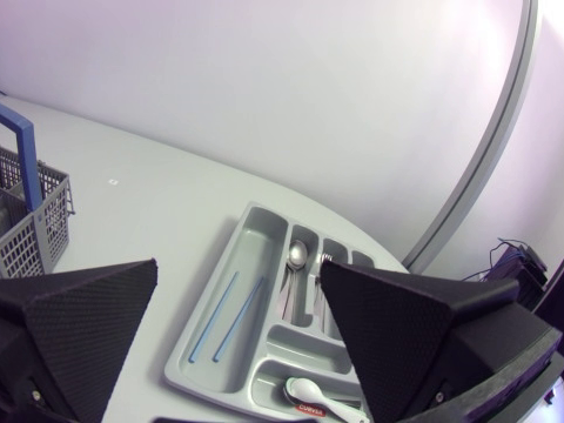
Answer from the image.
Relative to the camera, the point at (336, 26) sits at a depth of 564 mm.
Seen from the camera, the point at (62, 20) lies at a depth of 435 mm.
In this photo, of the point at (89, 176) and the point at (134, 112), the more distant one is the point at (134, 112).
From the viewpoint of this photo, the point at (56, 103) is 576 mm away.
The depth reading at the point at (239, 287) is 393 mm.
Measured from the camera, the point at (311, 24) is 559 mm away.
